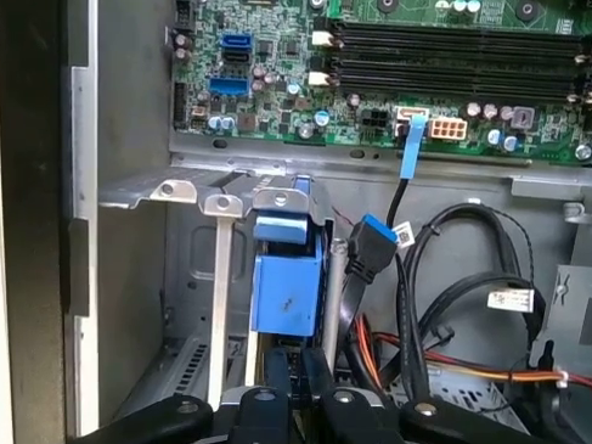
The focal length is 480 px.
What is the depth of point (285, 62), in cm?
28.0
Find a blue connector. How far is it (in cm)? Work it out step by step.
Position in the image: (232, 86)
Edge pixels: (209, 86), (248, 86)
Span in the image = 248 - 209 = 39 px
True span: about 2.3 cm
Depth = focal length * true span / span in the image = 480 * 2.3 / 39 = 28.3 cm
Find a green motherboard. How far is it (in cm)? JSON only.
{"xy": [424, 24], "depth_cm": 26.8}
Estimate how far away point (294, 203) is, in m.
0.15
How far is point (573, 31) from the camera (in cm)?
26.0
